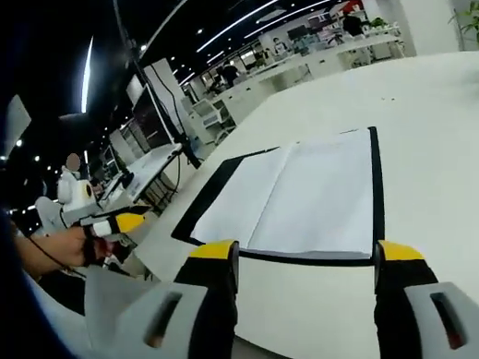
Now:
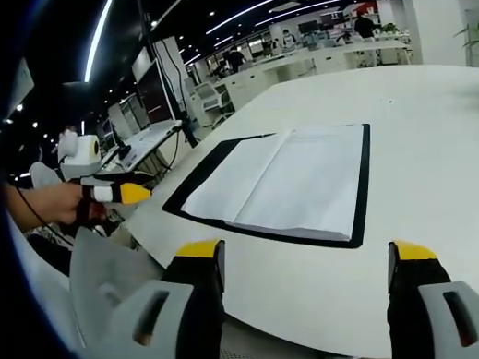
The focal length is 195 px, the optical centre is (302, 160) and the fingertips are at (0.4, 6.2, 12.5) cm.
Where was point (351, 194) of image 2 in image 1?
[366, 206]
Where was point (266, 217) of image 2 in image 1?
[279, 240]
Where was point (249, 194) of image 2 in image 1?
[259, 216]
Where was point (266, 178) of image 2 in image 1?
[275, 197]
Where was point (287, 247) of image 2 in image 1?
[305, 270]
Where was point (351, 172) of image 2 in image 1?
[363, 181]
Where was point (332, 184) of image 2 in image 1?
[345, 198]
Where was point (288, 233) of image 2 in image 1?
[304, 255]
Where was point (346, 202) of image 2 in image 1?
[363, 216]
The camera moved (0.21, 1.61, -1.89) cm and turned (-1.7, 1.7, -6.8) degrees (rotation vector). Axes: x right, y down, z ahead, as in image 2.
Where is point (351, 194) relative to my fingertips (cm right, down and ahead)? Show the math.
Same point in image 1: (366, 206)
Lens distortion: too large to triangulate
Depth ≈ 27.8 cm
Right of the camera ≈ 7.2 cm
Down from the camera ≈ 5.0 cm
From the fingertips = (right, down, depth) - fingertips = (7.2, 5.0, 27.8) - (0.4, 6.2, 12.5) = (6.8, -1.2, 15.3) cm
Would closing now pinch that exact spot? no
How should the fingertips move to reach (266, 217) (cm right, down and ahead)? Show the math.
Same point in image 1: (279, 240)
Lens distortion: too large to triangulate
Depth ≈ 28.5 cm
Right of the camera ≈ -5.5 cm
Down from the camera ≈ 8.7 cm
From the fingertips = (right, down, depth) - fingertips = (-5.5, 8.7, 28.5) - (0.4, 6.2, 12.5) = (-5.9, 2.5, 16.0) cm
Would closing now pinch that exact spot? no
